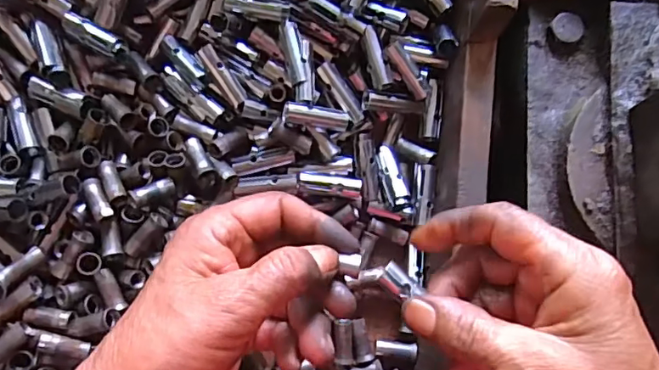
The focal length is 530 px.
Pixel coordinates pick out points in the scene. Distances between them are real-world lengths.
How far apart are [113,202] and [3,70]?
10.0 centimetres

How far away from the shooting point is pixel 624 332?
0.193 m

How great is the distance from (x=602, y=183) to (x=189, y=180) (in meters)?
0.231

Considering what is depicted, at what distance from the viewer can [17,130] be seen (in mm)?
296

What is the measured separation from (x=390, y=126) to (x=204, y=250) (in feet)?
0.499

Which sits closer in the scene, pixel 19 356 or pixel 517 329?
pixel 517 329

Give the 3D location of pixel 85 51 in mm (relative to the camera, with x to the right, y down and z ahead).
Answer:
(-140, -77, 301)

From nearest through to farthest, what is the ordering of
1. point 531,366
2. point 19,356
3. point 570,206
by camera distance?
1. point 531,366
2. point 19,356
3. point 570,206

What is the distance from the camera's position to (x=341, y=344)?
0.308m

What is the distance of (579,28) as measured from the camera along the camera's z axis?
30.7 centimetres

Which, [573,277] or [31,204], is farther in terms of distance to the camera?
[31,204]

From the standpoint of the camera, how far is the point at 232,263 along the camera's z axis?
229mm

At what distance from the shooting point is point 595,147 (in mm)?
294

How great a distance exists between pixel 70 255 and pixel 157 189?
56mm

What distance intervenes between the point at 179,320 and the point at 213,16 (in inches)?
7.25

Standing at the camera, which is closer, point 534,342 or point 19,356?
point 534,342

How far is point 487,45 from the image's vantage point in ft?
0.941

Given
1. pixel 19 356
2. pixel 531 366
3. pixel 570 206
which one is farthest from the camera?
pixel 570 206

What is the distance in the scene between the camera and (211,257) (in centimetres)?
22.4

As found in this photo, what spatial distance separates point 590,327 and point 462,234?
0.207 ft

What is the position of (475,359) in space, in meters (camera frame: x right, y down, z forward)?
(0.057, 0.069, 0.206)

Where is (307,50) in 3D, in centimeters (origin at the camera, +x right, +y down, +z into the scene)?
(-1.2, -7.8, 30.3)

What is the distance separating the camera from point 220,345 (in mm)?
202
